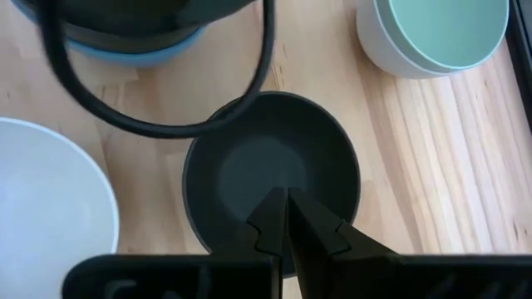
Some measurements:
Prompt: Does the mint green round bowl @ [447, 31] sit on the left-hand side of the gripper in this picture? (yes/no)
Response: No.

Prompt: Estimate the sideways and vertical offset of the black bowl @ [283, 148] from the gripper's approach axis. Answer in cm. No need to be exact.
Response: Right by 1 centimetre, down by 4 centimetres.

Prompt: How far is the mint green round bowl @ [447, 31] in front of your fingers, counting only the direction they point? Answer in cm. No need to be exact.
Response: 25 centimetres.

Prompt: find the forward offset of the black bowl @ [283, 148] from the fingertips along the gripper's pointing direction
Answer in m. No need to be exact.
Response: 0.16 metres.

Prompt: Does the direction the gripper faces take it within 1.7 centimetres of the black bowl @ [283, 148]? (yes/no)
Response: No.

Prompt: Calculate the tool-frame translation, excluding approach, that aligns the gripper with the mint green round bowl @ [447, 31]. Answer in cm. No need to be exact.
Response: Right by 20 centimetres, up by 8 centimetres.

